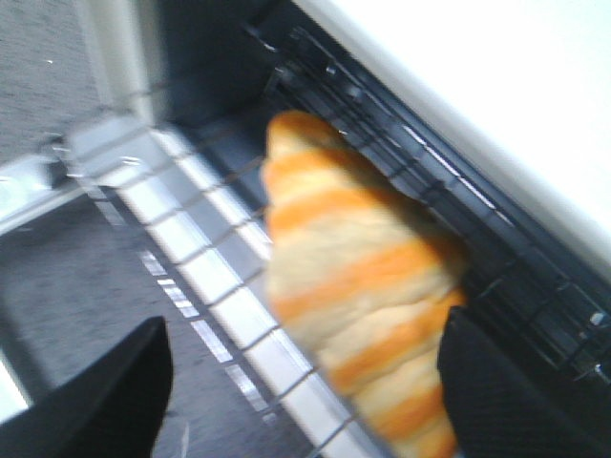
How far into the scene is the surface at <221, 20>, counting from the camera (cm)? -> 24.6 centimetres
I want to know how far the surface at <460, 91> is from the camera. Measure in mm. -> 112 millimetres
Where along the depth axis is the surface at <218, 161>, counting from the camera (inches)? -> 10.8 inches
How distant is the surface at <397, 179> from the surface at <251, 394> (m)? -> 0.152 metres
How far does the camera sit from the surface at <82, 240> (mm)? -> 260 millimetres
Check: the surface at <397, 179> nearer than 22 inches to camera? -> Yes
